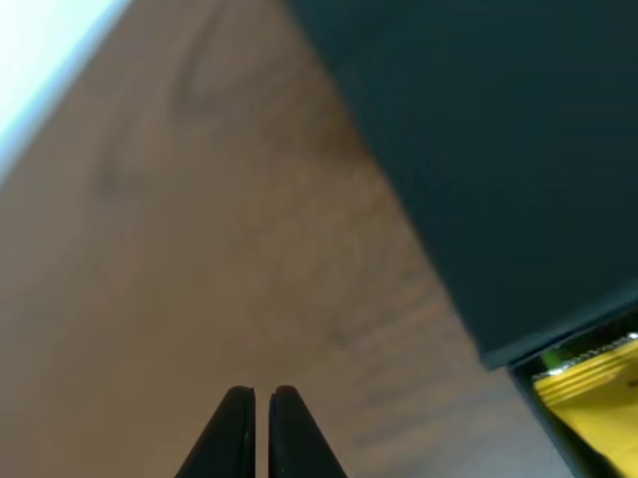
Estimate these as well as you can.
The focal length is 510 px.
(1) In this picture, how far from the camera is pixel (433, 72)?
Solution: 23.2 centimeters
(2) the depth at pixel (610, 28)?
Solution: 19.2 centimeters
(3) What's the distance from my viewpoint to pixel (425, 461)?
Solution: 24.8 centimeters
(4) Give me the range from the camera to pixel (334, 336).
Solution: 26.9 centimeters
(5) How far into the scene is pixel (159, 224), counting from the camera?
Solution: 32.1 centimeters
